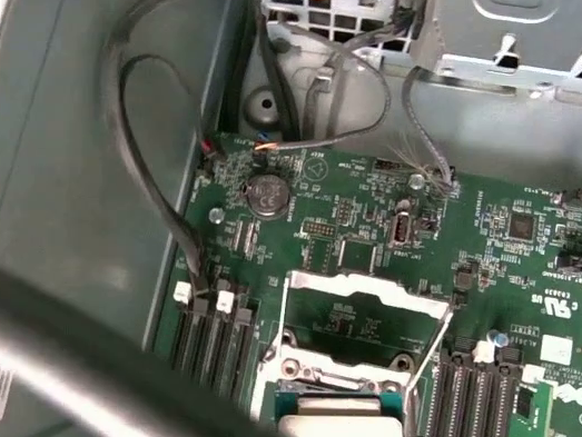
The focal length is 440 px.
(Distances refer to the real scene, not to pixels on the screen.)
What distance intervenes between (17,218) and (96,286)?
0.172 feet

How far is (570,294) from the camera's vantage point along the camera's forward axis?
0.21 m

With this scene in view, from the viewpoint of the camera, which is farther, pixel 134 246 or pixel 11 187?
pixel 134 246

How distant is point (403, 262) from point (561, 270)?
2.87 inches

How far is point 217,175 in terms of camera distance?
0.23 m

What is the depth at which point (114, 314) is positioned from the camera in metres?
0.17

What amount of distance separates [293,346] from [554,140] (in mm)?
174

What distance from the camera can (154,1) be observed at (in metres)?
0.14

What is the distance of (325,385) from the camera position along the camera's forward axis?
19.9 cm

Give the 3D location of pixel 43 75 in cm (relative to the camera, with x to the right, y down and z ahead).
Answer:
(-6.1, -3.6, 10.8)

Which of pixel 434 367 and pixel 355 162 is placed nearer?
pixel 434 367

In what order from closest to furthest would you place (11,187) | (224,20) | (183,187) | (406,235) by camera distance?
(11,187) → (406,235) → (183,187) → (224,20)

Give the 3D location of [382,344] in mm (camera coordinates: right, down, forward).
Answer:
(43, 59, 206)

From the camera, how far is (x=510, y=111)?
0.789 feet

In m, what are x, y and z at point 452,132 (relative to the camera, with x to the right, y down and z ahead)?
(0.087, -0.046, 0.240)

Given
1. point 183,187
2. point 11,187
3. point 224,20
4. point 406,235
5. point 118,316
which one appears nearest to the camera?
point 11,187

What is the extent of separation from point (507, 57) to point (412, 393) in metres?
0.14

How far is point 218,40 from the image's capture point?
236 millimetres

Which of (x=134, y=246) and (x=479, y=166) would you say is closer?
(x=134, y=246)

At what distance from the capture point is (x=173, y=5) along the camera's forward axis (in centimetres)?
17.5

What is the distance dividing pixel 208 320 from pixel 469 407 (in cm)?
12.5

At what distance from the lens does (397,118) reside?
24.0cm

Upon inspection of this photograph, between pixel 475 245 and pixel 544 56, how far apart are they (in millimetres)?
97
